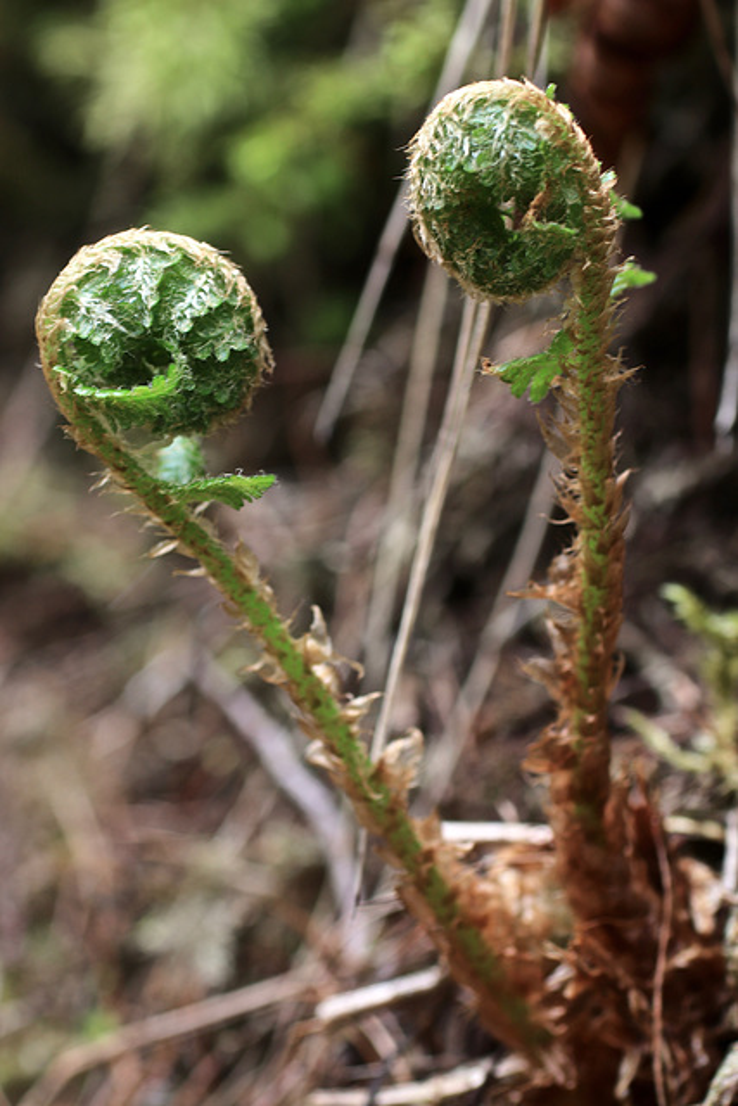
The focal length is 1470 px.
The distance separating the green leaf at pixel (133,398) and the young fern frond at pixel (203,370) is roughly 0.5 in.
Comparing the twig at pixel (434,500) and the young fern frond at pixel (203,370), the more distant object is the twig.
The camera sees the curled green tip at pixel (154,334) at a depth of 7.3 in.
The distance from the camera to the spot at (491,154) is 6.7 in.
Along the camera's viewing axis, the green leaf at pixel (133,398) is 7.1 in out.
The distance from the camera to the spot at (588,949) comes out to 8.7 in.
